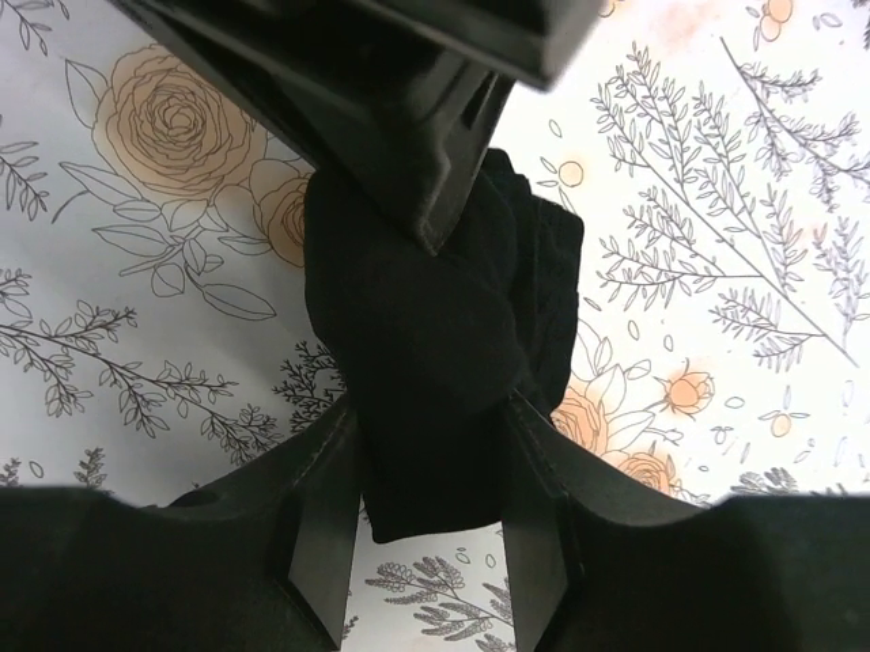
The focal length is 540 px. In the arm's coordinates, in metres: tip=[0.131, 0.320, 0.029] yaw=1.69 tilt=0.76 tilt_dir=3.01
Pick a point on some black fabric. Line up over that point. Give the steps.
Black fabric: pixel (432, 338)
Going straight down, the gripper lands at: (430, 400)
Offset right in the picture ≈ -0.005 m
Offset up in the picture ≈ 0.022 m
Picture right, in the arm's axes = (cos(yaw), sin(yaw)) = (cos(1.69), sin(1.69)) = (-0.119, 0.993)
Picture up, in the arm's axes = (-sin(yaw), cos(yaw)) = (-0.993, -0.119)
Move = offset right * picture right + offset up * picture up = -0.005 * (-0.119, 0.993) + 0.022 * (-0.993, -0.119) = (-0.021, -0.008) m
Goal = tip + move = (0.131, 0.320) + (-0.021, -0.008) = (0.110, 0.312) m
Length of the move = sqrt((-0.021)^2 + (-0.008)^2) = 0.022 m
Lined up before the move (within 0.02 m)? 0.022 >= 0.02, so no
